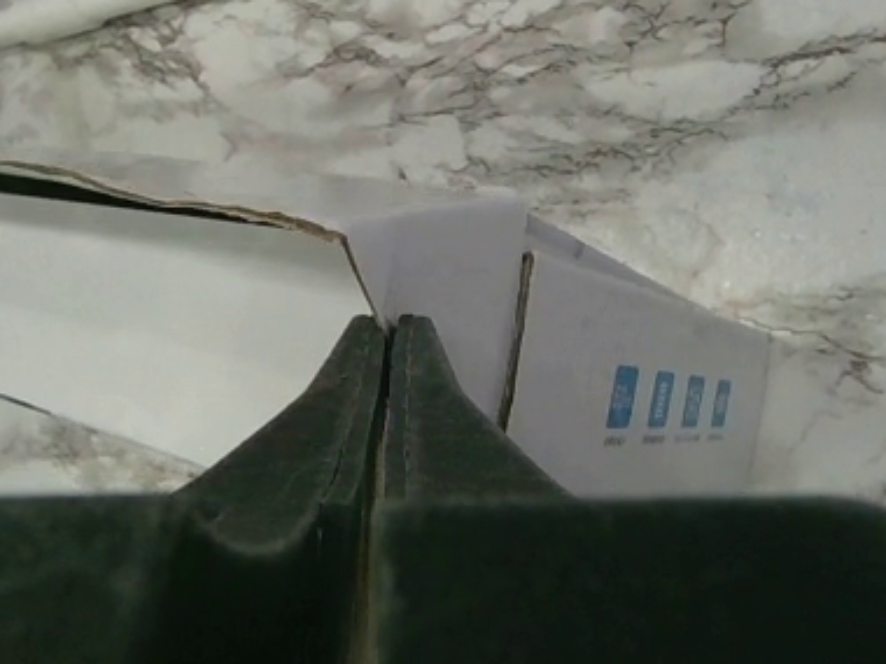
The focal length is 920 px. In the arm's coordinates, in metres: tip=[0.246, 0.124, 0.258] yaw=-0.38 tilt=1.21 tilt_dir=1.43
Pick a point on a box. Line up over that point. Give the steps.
Box: at (155, 301)
Spot straight below the gripper: (546, 363)
Gap right in the image ≈ -0.095 m
Gap up in the image ≈ 0.020 m
Image right, in the arm's axes = (cos(yaw), sin(yaw)) = (cos(-0.38), sin(-0.38)) = (0.929, -0.371)
Image up, in the arm's axes = (-sin(yaw), cos(yaw)) = (0.371, 0.929)
Move = gap right × image right + gap up × image up = -0.095 × (0.929, -0.371) + 0.020 × (0.371, 0.929) = (-0.081, 0.054) m
Target = tip + move = (0.246, 0.124) + (-0.081, 0.054) = (0.165, 0.178) m
Length of the move = √((-0.081)² + 0.054²) = 0.097 m
Lined up to begin with (within 0.02 m)? 0.097 ≥ 0.02, so no
